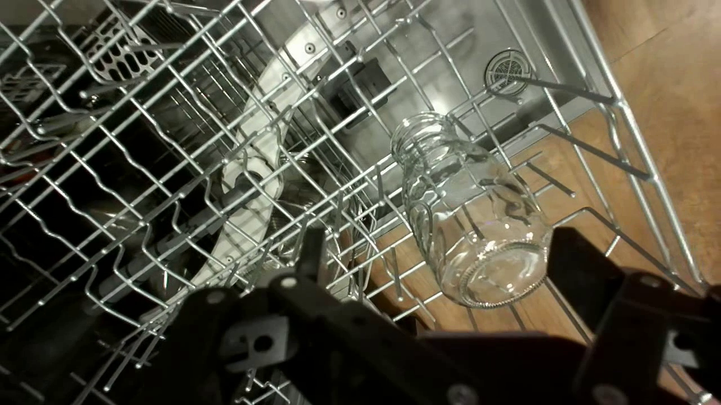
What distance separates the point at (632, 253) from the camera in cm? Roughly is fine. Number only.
108
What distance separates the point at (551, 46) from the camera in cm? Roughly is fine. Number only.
70
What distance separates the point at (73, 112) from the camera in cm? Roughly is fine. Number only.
36
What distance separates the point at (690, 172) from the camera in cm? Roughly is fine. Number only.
100
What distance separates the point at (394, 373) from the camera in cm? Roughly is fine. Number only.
8
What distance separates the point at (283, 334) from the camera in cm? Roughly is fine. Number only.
11
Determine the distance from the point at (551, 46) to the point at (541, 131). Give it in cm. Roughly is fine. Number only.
15
